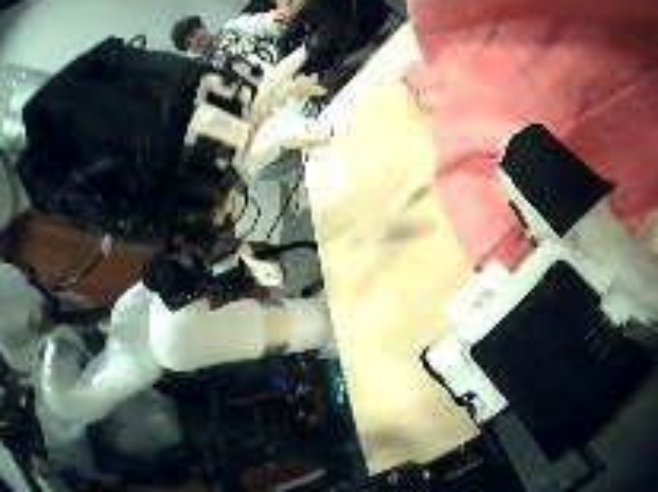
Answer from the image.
depth diff point (265,33) - point (510,99): 74.9 centimeters.
farther from viewpoint point (465,261) vs point (233,284): Point (465,261).
point (316,131) depth: 12.4 centimeters.
